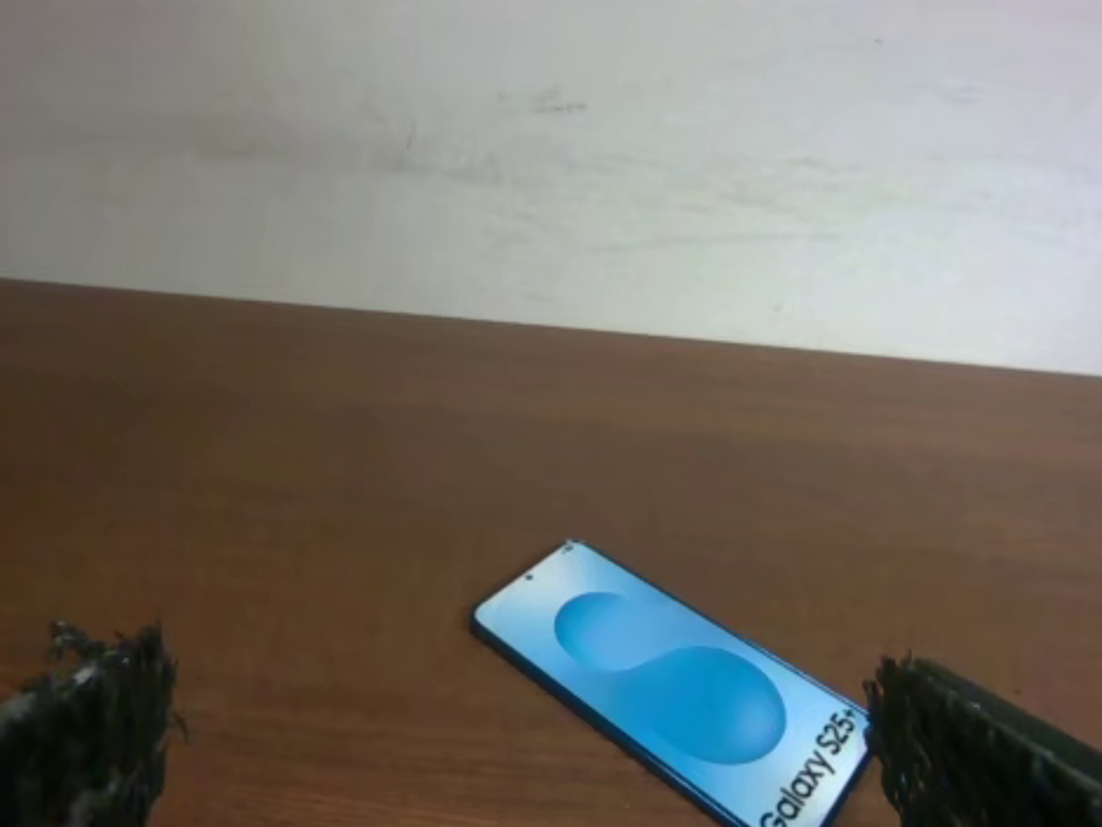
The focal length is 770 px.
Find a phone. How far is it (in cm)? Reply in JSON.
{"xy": [710, 708], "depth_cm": 29.8}
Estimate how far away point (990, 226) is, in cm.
55.6
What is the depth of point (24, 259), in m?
0.652
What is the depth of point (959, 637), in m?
0.349
